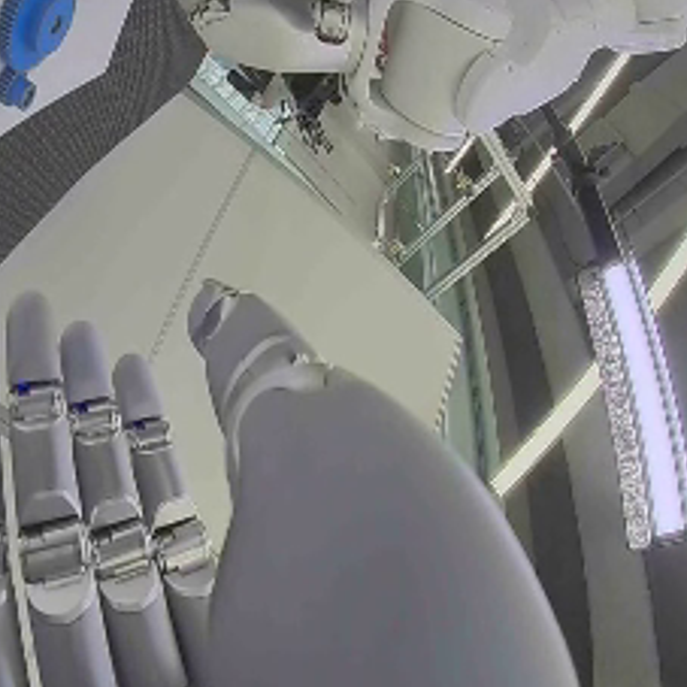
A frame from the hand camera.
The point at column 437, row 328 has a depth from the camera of 155.6 centimeters.
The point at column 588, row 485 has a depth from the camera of 225.4 centimeters.
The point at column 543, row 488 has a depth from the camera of 248.0 centimeters.
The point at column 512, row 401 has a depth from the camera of 290.3 centimeters.
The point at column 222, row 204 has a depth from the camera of 139.7 centimeters.
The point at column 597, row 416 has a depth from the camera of 235.8 centimeters.
